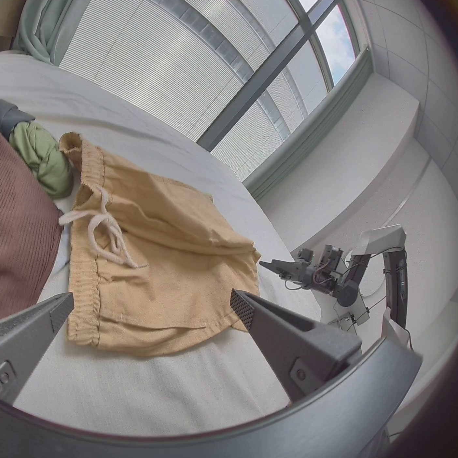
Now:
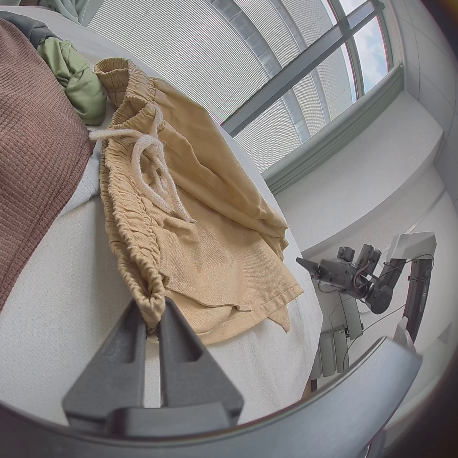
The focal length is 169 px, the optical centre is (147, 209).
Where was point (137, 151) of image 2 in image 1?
[91, 229]
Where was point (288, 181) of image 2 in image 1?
[274, 180]
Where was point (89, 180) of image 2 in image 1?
[62, 253]
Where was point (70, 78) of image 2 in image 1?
[39, 164]
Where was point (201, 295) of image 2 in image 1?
[149, 322]
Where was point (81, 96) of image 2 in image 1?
[51, 178]
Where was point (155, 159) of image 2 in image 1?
[109, 227]
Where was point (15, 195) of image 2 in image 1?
[21, 280]
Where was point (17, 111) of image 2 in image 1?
[9, 228]
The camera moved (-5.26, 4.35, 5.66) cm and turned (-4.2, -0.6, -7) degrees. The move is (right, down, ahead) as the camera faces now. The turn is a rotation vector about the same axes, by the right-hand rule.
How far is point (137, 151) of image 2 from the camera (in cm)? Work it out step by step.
In image 1: (91, 229)
Lens distortion: small
With the camera's turn undone = (91, 229) rotated by (4.2, 0.6, 7) degrees = (92, 210)
Parallax in y = 210 - 151 = 59 px
Pixels from centre = 210 - 209 = 1 px
Depth = (focal length * move down - pixels from centre * move ahead) / parallax = (169 * 4.35 - 1 * 5.66) / 59 = (735.15 - 5.66) / 59 = 729.49 / 59 = 12.4 cm
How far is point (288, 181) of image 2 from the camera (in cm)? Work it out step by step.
In image 1: (274, 180)
Lens distortion: too large to triangulate
Depth by eye ≈ 157.3 cm
